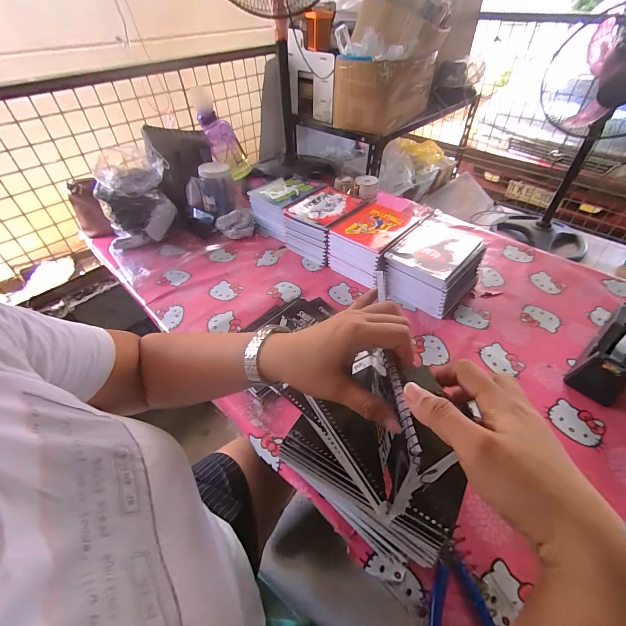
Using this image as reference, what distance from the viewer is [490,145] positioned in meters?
2.253

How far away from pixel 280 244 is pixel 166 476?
77.4 centimetres

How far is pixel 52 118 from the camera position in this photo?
0.878 meters

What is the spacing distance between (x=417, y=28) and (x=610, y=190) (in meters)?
1.181

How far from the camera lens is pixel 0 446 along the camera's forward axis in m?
0.196

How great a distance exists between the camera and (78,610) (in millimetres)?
175

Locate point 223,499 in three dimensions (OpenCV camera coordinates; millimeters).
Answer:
(-144, 298, 517)

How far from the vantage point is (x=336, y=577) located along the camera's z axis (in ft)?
3.136

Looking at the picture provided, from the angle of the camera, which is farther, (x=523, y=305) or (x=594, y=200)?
(x=594, y=200)

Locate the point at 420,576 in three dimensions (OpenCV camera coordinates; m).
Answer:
(0.142, 0.349, 0.427)

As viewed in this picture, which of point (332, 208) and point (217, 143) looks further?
point (217, 143)

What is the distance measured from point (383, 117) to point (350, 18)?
0.502 m

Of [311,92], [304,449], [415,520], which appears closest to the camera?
[415,520]

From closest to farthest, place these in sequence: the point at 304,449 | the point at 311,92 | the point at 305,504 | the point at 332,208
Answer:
the point at 304,449 < the point at 332,208 < the point at 305,504 < the point at 311,92

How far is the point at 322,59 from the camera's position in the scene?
3.641 feet

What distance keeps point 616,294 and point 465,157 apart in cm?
125.8

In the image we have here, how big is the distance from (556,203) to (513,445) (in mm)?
1833

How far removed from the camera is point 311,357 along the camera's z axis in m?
0.269

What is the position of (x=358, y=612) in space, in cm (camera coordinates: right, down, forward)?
(12.7, 83.6, 90.1)

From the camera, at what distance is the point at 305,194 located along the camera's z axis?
964mm

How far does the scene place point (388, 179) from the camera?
4.455 feet

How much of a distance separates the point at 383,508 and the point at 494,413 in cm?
18.3

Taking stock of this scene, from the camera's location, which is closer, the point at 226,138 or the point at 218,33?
the point at 226,138
